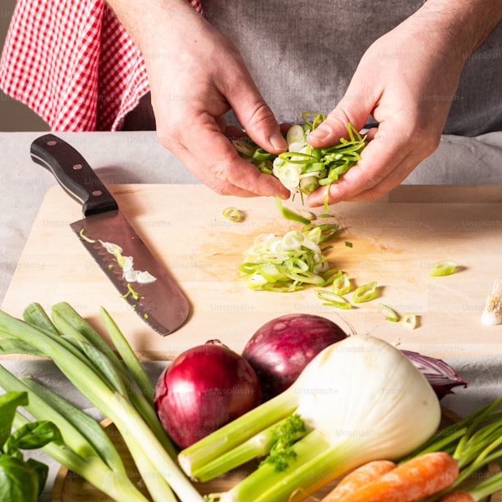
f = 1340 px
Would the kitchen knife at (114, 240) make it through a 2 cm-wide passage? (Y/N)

N

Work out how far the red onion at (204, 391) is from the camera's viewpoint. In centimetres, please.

95.8 cm

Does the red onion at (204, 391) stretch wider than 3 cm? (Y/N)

Y

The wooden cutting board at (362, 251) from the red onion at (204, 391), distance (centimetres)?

33.3 cm

